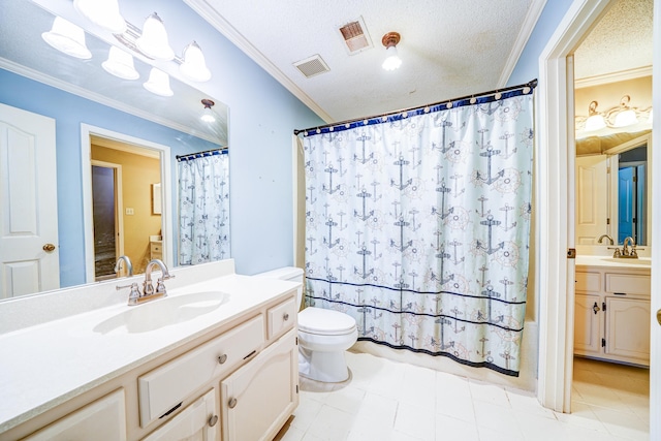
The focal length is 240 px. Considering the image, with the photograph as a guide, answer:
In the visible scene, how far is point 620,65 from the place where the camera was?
178cm

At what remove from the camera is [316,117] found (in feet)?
8.38

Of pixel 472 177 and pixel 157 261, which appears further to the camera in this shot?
pixel 472 177

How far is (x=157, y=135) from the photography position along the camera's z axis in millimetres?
1216

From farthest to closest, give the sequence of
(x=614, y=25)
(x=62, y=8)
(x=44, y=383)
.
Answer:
(x=614, y=25)
(x=62, y=8)
(x=44, y=383)

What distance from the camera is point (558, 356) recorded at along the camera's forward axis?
1.31 meters

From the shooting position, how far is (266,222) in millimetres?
1843

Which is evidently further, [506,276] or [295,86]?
[295,86]

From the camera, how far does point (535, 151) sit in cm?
146

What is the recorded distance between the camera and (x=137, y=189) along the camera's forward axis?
1.13 metres

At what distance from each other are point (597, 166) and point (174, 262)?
3.20m

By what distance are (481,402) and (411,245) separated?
1.01 meters

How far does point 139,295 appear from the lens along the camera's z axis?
1020mm

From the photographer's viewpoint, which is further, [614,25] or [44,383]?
[614,25]

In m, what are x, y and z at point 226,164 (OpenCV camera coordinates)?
(-0.66, -0.36, 1.51)

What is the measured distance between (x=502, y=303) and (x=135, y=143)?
223 cm

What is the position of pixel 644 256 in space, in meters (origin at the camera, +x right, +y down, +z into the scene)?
(2.47, 0.28, 1.86)

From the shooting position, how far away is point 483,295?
157 centimetres

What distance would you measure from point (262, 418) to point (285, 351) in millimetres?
264

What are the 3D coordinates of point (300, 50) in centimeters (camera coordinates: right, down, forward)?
(-21, -119, 166)

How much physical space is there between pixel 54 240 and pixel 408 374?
2034mm

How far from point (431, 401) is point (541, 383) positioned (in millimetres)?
632

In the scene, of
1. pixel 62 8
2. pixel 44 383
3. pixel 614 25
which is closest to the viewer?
pixel 44 383
